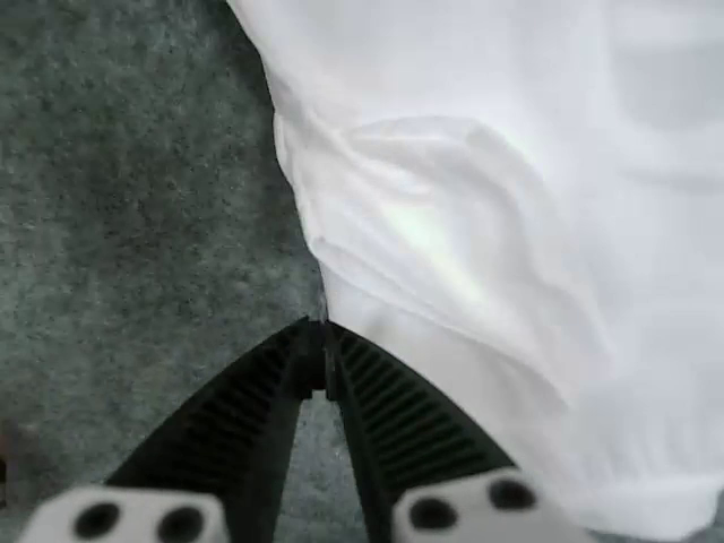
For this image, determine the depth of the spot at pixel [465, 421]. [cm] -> Approximately 9.6 cm.
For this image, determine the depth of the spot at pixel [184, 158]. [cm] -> Approximately 15.9 cm.
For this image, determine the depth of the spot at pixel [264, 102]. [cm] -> Approximately 14.8 cm.
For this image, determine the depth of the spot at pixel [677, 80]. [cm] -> Approximately 13.4 cm.
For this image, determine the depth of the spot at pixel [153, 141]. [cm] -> Approximately 15.7 cm.
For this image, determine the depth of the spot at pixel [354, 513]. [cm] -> Approximately 23.8 cm.
